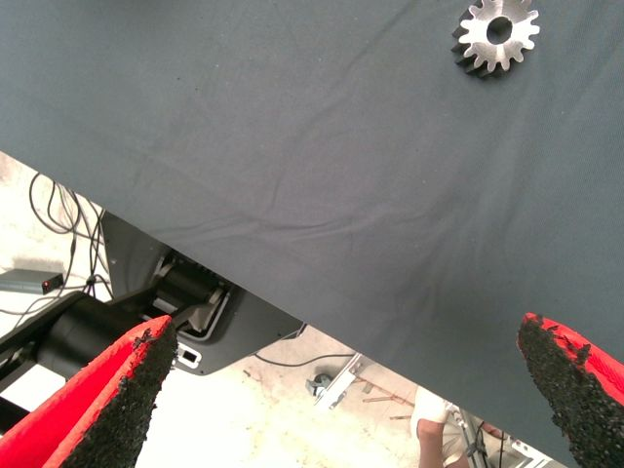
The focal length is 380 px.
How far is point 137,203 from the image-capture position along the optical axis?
33.7cm

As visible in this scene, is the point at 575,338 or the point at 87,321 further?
the point at 87,321

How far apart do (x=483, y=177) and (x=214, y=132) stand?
0.740ft

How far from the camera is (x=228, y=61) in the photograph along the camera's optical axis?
0.30 m

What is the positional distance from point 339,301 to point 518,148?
196mm

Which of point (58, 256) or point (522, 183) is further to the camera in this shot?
point (58, 256)

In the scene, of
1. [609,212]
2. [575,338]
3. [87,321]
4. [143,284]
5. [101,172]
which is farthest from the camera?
[143,284]

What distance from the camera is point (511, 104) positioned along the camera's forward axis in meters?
0.28

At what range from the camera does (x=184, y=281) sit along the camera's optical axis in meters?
0.90

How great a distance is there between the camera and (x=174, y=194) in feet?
1.09

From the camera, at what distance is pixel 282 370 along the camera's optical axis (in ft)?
4.33

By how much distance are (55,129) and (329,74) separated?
0.24 meters

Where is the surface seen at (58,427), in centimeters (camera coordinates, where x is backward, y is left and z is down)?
(-6.6, 4.7, 3.6)

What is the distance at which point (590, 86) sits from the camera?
0.27m

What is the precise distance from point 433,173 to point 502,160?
0.178 ft

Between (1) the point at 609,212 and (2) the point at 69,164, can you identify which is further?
(2) the point at 69,164

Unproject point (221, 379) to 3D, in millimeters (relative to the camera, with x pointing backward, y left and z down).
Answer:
(-1363, 352, 552)

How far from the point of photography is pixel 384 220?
12.71 inches

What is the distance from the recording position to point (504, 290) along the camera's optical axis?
12.82 inches

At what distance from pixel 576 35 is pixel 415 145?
0.430ft

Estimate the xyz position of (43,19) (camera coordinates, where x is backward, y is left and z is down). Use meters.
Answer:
(-0.305, 0.225, -0.172)

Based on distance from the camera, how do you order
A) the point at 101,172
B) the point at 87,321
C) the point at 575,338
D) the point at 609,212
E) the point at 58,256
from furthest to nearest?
the point at 58,256 → the point at 87,321 → the point at 101,172 → the point at 609,212 → the point at 575,338
